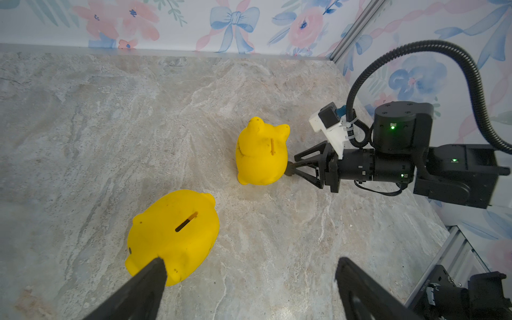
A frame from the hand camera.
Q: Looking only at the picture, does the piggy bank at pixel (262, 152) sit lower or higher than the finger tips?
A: Higher
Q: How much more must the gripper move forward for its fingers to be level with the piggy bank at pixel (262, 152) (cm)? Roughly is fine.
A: Roughly 21 cm
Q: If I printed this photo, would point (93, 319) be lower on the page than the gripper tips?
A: Yes
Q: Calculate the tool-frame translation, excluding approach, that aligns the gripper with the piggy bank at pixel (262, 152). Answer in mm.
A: Right 17 mm, down 33 mm
